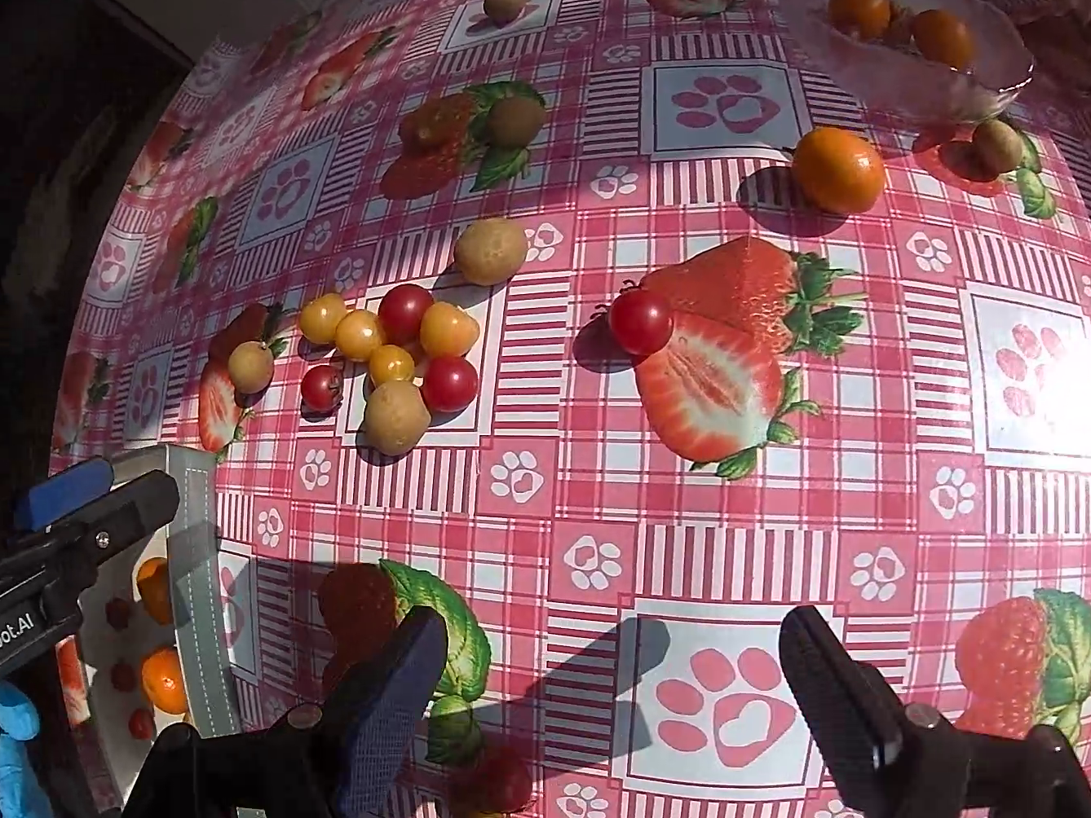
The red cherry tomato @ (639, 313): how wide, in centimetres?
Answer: Best guess: 2.0 centimetres.
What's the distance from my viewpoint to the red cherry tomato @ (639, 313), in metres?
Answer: Maybe 0.155 metres.
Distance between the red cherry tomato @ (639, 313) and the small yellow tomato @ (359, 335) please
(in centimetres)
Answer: Roughly 11.2 centimetres.
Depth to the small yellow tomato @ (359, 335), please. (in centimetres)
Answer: Maybe 17.6 centimetres.
